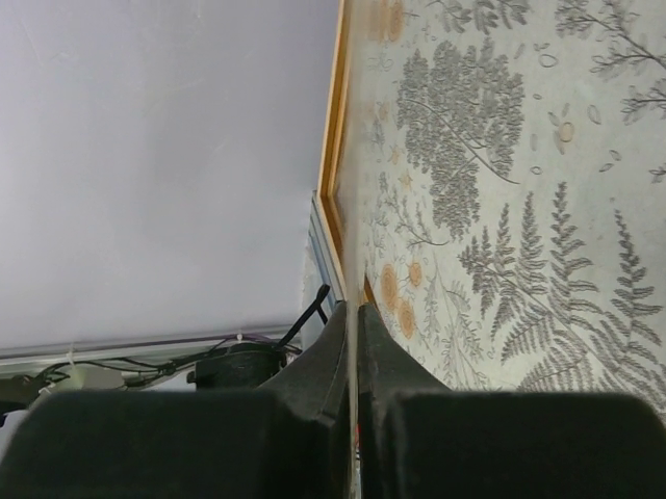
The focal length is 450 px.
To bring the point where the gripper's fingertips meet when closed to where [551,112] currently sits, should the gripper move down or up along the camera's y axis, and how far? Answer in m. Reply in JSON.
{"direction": "up", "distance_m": 0.075}

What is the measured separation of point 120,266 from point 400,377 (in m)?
0.678

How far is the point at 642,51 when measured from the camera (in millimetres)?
134

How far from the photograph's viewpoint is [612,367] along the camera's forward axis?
0.149m

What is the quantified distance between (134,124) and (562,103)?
20.35 inches

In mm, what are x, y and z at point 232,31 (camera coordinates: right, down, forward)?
(-112, -244, 512)

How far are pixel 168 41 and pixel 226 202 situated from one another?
0.714ft

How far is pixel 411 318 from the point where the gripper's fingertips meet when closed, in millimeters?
182

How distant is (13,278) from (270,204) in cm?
37.5

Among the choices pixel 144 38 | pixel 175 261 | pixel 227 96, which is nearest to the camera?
pixel 144 38

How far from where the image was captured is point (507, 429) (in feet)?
0.103

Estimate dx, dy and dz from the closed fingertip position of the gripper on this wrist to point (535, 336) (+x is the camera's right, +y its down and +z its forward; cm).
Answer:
(7.9, 1.7, 3.9)

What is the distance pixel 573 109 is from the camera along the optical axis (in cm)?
16.3

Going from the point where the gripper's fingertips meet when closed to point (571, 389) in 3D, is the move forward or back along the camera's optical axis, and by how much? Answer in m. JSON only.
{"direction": "forward", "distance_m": 0.019}

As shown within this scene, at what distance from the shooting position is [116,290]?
702mm

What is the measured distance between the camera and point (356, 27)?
1.400 feet

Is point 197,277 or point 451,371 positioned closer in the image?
point 451,371

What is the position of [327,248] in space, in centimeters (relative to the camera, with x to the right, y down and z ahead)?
(-0.6, 0.0, 56.1)

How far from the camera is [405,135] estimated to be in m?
0.321

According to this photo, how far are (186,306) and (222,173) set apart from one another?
253mm

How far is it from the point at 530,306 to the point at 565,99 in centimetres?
8.6

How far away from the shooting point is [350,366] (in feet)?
0.293

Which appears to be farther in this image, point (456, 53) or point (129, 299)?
point (129, 299)

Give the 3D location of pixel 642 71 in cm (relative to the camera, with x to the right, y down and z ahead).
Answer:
(9.7, -5.6, 13.4)

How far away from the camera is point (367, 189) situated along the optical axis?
411mm

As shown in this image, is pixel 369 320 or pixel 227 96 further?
pixel 227 96

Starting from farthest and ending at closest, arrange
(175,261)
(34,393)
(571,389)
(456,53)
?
(34,393), (175,261), (456,53), (571,389)
